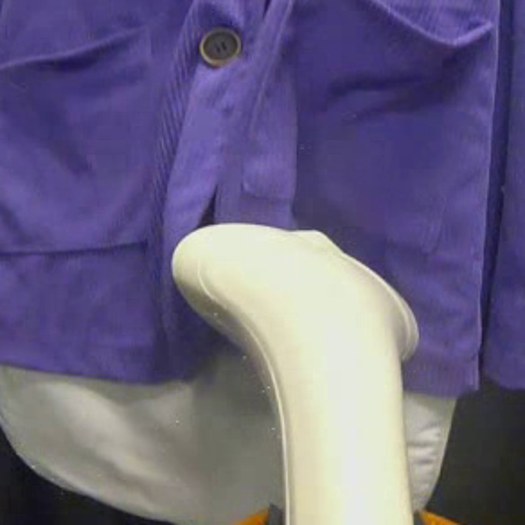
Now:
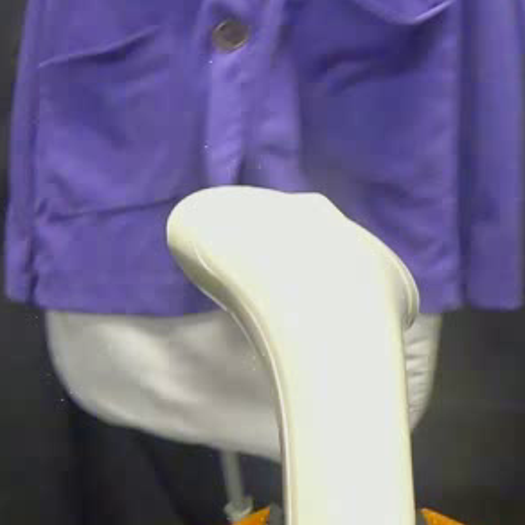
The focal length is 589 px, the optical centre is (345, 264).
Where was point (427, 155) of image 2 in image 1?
[455, 209]
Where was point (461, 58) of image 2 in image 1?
[498, 93]
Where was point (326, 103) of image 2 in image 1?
[332, 139]
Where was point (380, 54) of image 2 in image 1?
[407, 83]
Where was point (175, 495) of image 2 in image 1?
out of view
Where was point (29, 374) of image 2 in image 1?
out of view
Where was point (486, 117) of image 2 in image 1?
[521, 164]
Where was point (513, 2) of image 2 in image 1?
out of view
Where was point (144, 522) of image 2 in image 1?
out of view
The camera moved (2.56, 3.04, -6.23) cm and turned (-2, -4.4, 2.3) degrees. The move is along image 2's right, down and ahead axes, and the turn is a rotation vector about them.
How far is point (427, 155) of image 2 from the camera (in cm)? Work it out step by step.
Same point in image 1: (455, 209)
Lens distortion: too large to triangulate
Estimated depth ≈ 35.1 cm
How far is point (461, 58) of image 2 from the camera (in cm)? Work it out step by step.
Same point in image 1: (498, 93)
Lens distortion: too large to triangulate
Estimated depth ≈ 35.4 cm
